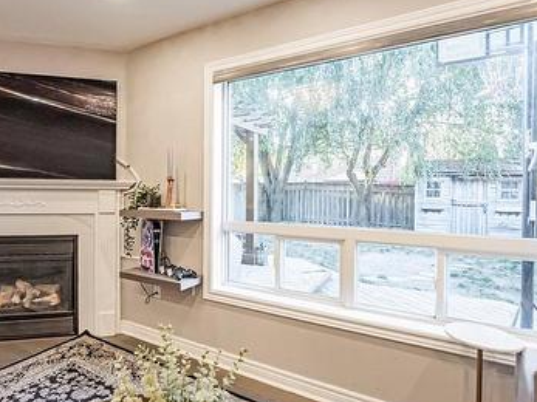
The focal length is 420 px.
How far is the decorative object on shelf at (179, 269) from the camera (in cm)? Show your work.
Opposite edges: (161, 256), (198, 277)
Physical size ≈ 33.7 cm
Size in pixels = √((198 − 161)² + (277 − 256)²) = 43 px
Distance = focal length × physical size / size in pixels = 420 × 33.7 / 43 = 329.2 cm
